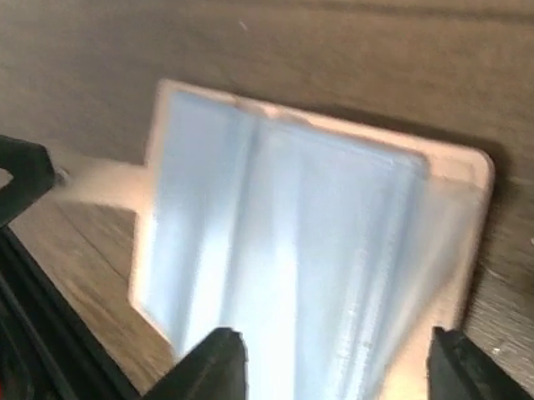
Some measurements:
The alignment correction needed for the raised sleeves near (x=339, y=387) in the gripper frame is 0.001 meters right and 0.043 meters down.
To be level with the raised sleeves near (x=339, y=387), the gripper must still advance 0.033 meters.
